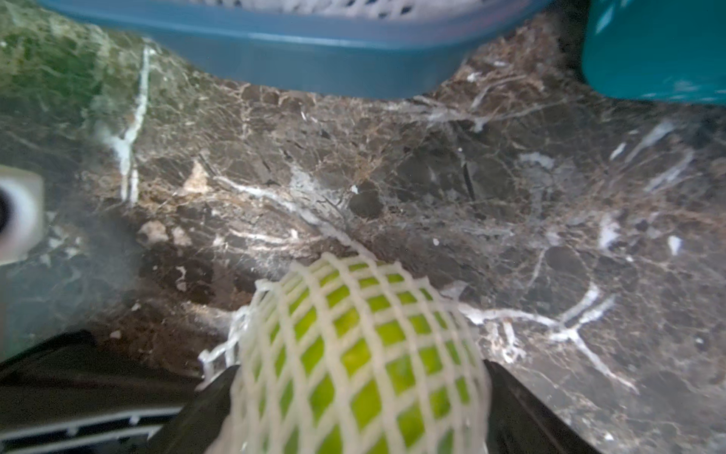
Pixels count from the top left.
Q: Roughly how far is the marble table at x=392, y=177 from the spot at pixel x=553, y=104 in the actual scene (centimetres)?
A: roughly 7.7 cm
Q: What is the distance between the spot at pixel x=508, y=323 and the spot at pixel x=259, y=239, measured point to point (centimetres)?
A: roughly 13.1 cm
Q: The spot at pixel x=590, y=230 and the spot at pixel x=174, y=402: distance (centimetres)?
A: roughly 19.5 cm
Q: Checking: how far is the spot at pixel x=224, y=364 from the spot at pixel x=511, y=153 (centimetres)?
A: roughly 17.7 cm
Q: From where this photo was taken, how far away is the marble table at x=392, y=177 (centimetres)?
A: roughly 12.2 cm
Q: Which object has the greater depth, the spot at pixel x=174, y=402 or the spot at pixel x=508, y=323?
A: the spot at pixel x=508, y=323
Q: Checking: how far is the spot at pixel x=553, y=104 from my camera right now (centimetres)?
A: roughly 11.4 cm
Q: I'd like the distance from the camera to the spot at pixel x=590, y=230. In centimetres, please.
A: roughly 12.0 cm
